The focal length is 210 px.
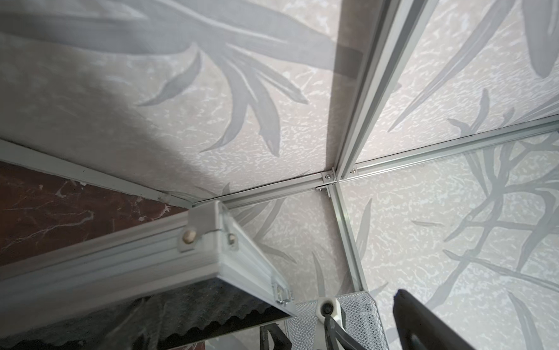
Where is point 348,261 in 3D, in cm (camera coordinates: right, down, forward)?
(16.2, 18.9, 48.6)

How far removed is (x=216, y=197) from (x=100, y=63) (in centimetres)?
42.3

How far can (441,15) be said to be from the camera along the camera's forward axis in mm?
202

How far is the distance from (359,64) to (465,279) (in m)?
0.528

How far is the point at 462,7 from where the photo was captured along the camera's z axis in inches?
7.82

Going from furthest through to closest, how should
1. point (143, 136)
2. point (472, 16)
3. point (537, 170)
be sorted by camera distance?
point (537, 170)
point (143, 136)
point (472, 16)

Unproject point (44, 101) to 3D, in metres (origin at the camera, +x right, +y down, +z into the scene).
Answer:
(-0.220, -0.064, 0.208)

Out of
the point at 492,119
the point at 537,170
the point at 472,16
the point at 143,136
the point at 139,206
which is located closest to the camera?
the point at 472,16

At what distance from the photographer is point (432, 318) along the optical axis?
2.70 inches

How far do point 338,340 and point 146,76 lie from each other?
1.038ft

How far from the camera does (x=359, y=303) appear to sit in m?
0.442

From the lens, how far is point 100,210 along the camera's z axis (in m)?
0.300

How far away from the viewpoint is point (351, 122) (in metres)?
0.294

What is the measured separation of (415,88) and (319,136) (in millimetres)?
158

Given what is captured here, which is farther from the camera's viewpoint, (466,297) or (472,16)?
(466,297)

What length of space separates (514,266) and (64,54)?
0.806 m

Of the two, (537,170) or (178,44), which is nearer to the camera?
(178,44)

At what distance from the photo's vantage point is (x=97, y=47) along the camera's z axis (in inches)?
6.85

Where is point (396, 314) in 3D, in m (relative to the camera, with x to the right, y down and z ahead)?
(0.048, 0.054, 0.085)

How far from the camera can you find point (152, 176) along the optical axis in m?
0.401

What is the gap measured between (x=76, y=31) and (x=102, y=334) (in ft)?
0.638

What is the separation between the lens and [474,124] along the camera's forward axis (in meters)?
0.457
